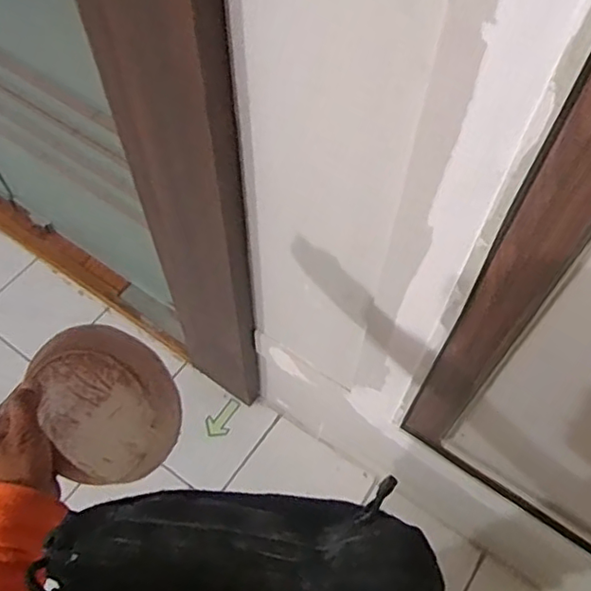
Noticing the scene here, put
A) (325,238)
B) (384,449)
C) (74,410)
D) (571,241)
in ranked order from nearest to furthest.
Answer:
1. (571,241)
2. (74,410)
3. (325,238)
4. (384,449)

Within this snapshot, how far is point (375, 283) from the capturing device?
2.846 feet

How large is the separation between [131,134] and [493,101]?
58.6 cm

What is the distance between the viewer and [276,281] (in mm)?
1061

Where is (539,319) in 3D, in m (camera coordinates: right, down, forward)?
(0.285, 0.028, 0.709)

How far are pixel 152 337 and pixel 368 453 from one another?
0.70 m

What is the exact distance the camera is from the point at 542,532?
134.0cm

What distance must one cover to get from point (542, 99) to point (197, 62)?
394mm

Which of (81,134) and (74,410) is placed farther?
(81,134)

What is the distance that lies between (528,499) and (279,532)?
2.862 ft

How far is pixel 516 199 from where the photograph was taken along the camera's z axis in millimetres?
598

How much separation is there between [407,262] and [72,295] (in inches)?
51.26

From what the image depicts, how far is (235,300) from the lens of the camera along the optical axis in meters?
1.22

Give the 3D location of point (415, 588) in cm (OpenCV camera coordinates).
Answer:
(6.4, 15.8, 32.6)

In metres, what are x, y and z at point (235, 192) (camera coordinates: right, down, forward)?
(-0.092, -0.157, 0.929)

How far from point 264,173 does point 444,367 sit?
39.8cm

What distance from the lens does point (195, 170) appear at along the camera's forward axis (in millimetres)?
893

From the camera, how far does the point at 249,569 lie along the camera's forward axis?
0.36 meters

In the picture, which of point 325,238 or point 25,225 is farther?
point 25,225

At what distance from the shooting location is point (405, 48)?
1.819ft

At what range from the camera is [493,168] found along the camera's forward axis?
1.925 ft

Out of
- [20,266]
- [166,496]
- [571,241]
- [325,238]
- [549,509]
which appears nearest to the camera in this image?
[166,496]
